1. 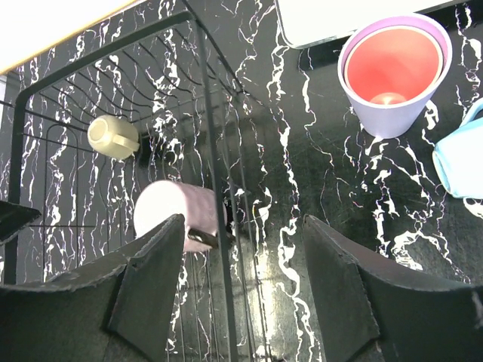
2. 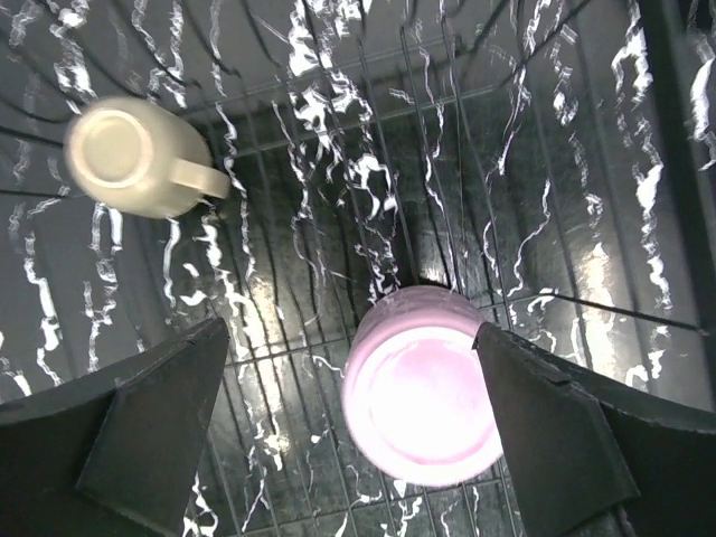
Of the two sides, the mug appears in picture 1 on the left.
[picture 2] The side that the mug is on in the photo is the left.
